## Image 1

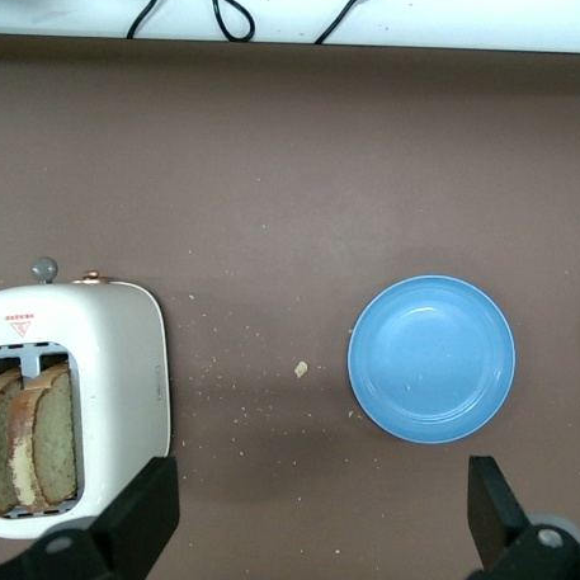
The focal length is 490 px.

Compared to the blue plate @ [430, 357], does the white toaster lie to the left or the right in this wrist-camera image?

left

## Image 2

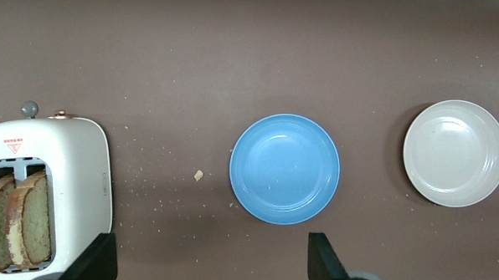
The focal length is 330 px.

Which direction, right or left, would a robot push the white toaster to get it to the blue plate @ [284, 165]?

right

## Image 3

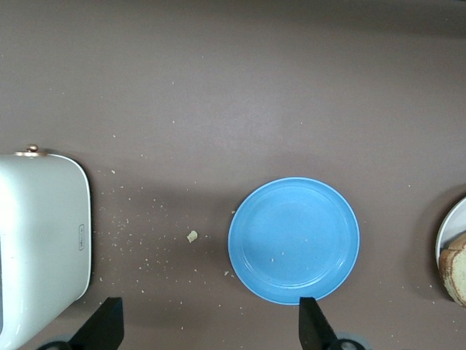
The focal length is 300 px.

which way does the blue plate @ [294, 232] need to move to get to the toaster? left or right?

left

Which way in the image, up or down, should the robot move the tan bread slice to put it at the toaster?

up

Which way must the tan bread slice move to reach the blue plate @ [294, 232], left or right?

left

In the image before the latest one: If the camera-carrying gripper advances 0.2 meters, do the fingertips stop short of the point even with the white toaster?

Yes.

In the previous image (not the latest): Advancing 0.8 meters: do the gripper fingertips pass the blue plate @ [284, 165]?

Yes.

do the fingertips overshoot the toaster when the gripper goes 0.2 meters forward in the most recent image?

Yes.

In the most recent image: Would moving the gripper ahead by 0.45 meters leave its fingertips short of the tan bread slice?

No.

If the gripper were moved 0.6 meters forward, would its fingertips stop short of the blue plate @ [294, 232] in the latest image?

No.

